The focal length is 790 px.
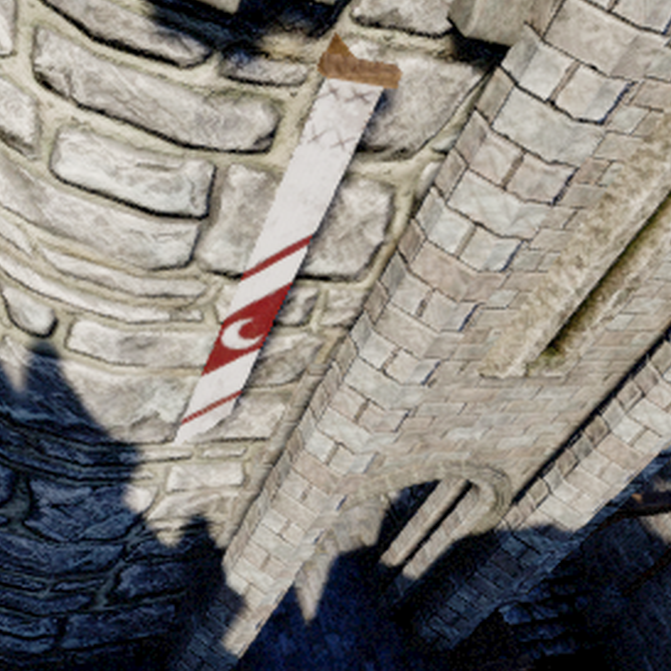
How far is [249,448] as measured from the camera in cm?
604

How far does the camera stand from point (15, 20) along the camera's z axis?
3509 mm

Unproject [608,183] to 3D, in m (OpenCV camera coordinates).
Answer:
(1.70, -0.98, 4.91)

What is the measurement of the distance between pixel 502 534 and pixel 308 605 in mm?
2612

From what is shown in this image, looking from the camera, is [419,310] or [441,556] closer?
[419,310]

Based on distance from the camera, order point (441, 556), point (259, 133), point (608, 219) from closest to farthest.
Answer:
point (259, 133)
point (608, 219)
point (441, 556)

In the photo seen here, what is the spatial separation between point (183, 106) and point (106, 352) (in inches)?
69.9

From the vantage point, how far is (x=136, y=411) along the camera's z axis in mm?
5252

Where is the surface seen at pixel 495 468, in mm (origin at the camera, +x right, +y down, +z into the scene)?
(1467, 1187, 7518)

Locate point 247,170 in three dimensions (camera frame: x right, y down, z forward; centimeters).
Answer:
(-46, -87, 399)

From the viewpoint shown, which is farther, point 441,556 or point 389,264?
point 441,556

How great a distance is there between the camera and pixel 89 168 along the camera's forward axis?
386cm

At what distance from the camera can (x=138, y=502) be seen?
20.1 ft

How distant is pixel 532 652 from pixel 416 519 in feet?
32.3

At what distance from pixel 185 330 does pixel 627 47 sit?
2885 millimetres

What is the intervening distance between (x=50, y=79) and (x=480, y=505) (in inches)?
237

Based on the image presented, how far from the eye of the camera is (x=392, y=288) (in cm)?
461

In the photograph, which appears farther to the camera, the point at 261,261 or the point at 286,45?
the point at 261,261

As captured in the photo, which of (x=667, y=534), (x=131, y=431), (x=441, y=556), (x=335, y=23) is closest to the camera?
(x=335, y=23)

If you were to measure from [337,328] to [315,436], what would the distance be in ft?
2.51

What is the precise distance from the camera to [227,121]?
146 inches

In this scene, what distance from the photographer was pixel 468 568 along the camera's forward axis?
8704 millimetres

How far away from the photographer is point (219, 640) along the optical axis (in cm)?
729
